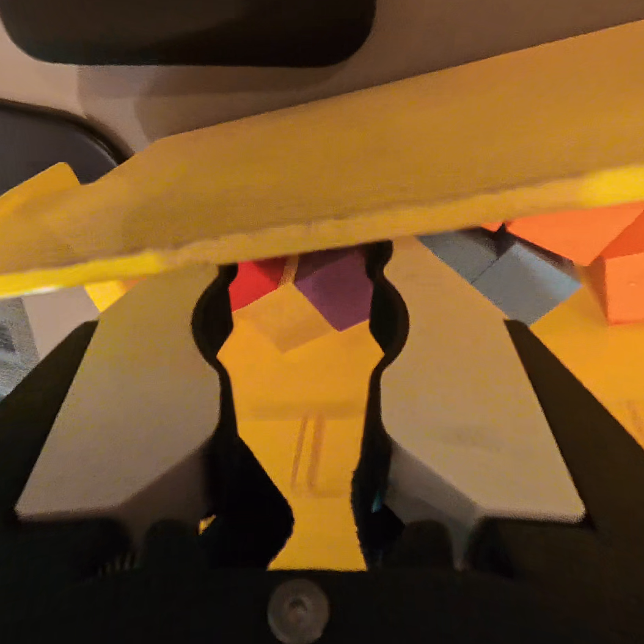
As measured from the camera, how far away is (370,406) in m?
0.079

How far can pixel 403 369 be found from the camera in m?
0.084

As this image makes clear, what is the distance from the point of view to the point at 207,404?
0.253ft

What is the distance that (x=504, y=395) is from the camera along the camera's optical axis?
0.265 ft

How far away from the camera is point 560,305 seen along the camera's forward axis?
0.532ft

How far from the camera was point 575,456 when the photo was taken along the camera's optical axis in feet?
0.237

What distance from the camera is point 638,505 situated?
2.64 inches

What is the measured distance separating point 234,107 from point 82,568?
5.20 inches

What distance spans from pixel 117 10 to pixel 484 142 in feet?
0.326

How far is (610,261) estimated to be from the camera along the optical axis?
0.137m

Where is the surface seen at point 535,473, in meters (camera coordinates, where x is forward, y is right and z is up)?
(0.070, 0.029, -0.020)

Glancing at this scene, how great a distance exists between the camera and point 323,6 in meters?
0.115

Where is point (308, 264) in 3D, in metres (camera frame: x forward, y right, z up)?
(0.153, -0.004, 0.019)

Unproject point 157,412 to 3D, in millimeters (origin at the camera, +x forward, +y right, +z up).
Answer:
(76, -25, -13)
